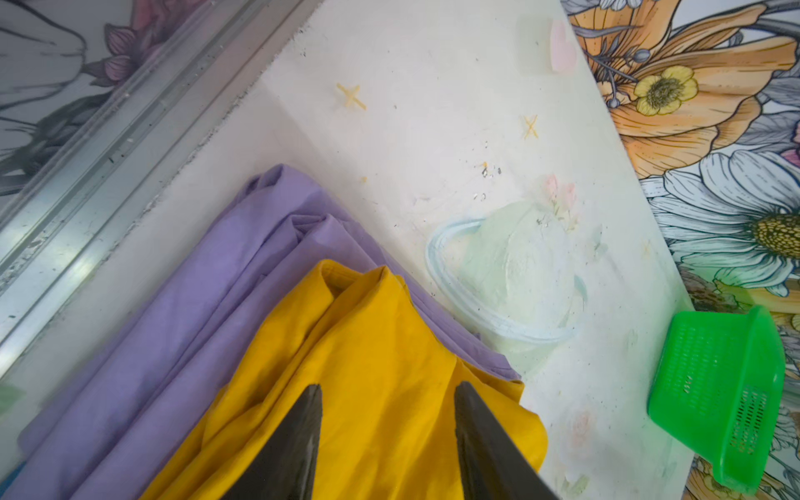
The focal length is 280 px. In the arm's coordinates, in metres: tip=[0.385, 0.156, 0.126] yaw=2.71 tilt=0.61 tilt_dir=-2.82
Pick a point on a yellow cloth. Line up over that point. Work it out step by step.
Yellow cloth: at (346, 336)
Where the gripper would land: (340, 345)
Gap right in the picture ≈ 0.002 m
Gap up in the picture ≈ 0.004 m
Picture right, in the arm's axes = (cos(yaw), sin(yaw)) = (cos(2.71), sin(2.71)) = (-0.908, 0.418)
Picture up, in the arm's axes = (-sin(yaw), cos(yaw)) = (-0.418, -0.908)
Move = gap right * picture right + gap up * picture up = 0.002 * (-0.908, 0.418) + 0.004 * (-0.418, -0.908) = (-0.003, -0.003) m
Target = tip + move = (0.385, 0.156) + (-0.003, -0.003) = (0.382, 0.153) m
Distance to move = sqrt((-0.003)^2 + (-0.003)^2) = 0.004 m
Lined up to begin with (within 0.02 m)? 0.004 < 0.02, so yes
